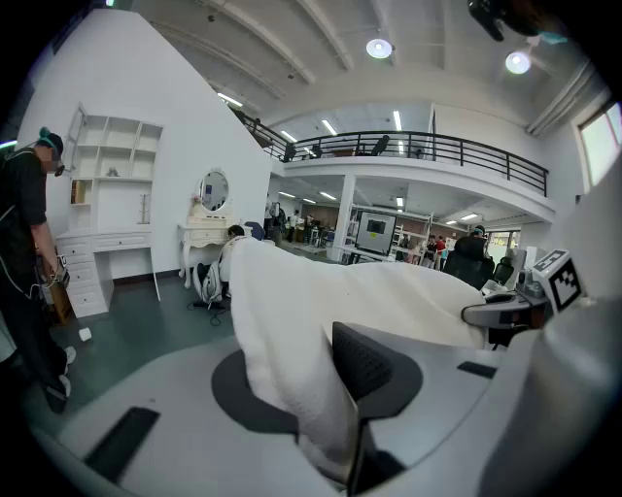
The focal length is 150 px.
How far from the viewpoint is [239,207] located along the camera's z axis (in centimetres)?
221.2

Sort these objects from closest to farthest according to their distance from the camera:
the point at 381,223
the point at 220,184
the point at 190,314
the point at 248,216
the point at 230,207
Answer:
the point at 190,314, the point at 381,223, the point at 220,184, the point at 230,207, the point at 248,216

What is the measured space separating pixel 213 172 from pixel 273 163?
2.792 meters

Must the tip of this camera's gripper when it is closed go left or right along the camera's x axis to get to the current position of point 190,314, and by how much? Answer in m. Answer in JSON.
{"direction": "left", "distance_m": 1.162}

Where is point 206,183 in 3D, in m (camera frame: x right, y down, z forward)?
(-1.465, -0.922, 1.658)

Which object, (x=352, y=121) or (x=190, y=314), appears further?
(x=352, y=121)

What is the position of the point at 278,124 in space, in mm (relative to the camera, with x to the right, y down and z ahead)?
(-1474, -5339, 5001)

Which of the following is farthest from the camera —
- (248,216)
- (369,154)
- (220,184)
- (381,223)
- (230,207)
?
(369,154)

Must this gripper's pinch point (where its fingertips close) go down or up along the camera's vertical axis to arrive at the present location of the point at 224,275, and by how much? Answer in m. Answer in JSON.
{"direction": "down", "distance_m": 0.187}

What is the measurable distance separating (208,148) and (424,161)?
3778 mm

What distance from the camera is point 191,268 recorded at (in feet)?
5.891

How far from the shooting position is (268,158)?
2427mm

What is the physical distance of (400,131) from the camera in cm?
256.0

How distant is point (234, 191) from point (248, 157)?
0.628 m

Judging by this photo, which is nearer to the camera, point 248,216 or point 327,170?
point 248,216

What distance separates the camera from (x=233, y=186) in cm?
202.7

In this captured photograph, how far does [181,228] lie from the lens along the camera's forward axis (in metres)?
1.403

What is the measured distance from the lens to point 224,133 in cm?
159.6

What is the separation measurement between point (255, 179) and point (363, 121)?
536.4cm

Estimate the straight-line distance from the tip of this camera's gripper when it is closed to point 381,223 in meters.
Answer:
1.658

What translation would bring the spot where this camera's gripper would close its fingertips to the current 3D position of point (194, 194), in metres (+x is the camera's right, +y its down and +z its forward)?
(-1.571, -0.799, 1.455)

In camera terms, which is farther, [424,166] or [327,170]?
[327,170]

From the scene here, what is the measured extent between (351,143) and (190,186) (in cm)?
413.0

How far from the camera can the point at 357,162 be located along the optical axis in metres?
3.083

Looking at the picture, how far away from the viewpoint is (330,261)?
360.0 cm

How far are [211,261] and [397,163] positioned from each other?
3991 millimetres

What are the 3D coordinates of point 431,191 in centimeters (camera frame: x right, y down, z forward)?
(292.6, -147.9, 294.9)
